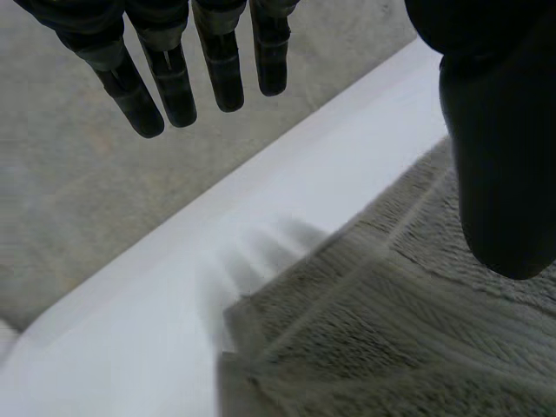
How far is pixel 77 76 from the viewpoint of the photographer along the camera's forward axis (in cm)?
45.1

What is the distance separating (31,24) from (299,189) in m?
0.40

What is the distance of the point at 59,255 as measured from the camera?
0.49m

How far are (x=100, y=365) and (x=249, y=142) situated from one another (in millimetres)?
389

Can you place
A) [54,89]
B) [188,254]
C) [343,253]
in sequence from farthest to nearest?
[54,89]
[188,254]
[343,253]

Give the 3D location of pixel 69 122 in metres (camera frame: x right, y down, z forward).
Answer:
(-0.283, -0.121, 0.459)

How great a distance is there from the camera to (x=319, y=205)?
0.28 meters

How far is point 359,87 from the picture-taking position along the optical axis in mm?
559

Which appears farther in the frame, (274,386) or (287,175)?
(287,175)

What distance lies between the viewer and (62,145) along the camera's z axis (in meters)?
0.46

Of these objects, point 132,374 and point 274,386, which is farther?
point 132,374

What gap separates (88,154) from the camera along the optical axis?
1.557 feet

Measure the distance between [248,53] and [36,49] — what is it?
11.08 inches

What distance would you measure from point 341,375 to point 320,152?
286 millimetres

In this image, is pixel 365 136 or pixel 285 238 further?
pixel 365 136

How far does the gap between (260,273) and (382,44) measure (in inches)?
21.47

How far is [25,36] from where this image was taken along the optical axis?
42.3cm

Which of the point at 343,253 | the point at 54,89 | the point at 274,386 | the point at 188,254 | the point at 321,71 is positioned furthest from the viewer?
the point at 321,71

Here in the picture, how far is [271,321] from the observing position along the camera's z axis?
0.623 feet

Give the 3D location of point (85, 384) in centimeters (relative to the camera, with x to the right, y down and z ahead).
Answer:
(-13.8, 12.3, 24.1)

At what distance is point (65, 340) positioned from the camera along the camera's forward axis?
340mm

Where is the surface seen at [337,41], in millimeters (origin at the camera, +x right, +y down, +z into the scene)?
(100, -290, 578)

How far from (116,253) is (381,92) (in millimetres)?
450
